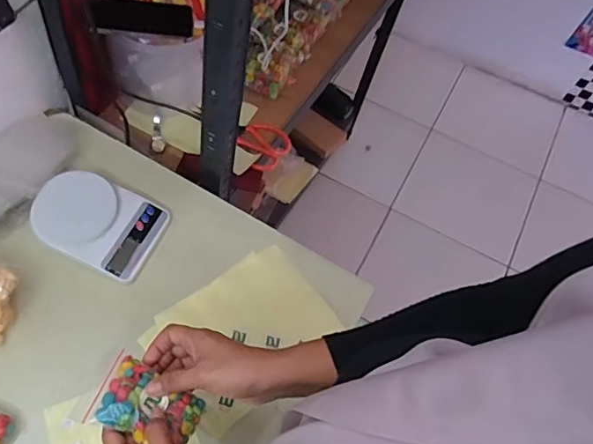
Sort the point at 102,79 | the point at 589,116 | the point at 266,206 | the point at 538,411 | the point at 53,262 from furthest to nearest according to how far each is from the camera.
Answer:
1. the point at 589,116
2. the point at 266,206
3. the point at 102,79
4. the point at 53,262
5. the point at 538,411

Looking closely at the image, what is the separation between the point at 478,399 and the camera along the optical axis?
0.234 m

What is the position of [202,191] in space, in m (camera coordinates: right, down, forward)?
(-0.149, -0.046, 0.785)

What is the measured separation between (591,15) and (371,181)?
0.887m

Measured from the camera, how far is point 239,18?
1.837 ft

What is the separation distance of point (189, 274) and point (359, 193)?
1080 mm

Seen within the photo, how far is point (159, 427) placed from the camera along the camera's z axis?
451 mm

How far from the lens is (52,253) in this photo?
0.682 metres

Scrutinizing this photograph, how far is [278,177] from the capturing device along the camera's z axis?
1.547m

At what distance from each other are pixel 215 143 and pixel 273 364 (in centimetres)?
35.7

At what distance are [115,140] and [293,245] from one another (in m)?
0.330

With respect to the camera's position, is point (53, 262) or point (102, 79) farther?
point (102, 79)

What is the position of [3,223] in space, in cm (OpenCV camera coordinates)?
(-42.5, 0.2, 69.8)

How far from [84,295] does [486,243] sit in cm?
138.9

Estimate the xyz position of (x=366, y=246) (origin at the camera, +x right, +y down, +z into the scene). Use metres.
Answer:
(0.197, 0.075, 1.595)

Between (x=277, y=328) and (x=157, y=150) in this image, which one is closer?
(x=277, y=328)

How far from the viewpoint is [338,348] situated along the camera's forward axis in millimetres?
500

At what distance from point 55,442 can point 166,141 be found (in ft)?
1.771

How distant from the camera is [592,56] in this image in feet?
6.537

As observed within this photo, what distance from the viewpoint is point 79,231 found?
27.07 inches

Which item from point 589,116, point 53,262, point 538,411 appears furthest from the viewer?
point 589,116

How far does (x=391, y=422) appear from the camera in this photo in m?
0.267

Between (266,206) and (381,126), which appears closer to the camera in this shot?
(266,206)
